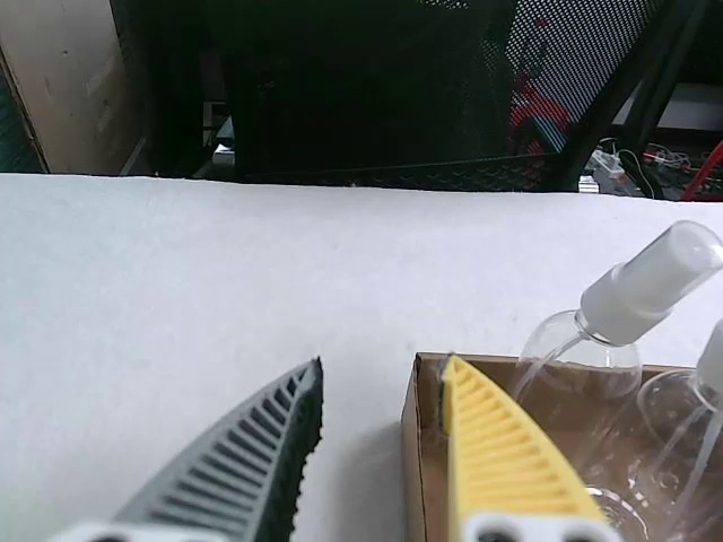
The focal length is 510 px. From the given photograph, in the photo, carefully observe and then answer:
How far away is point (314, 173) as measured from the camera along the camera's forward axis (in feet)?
2.069
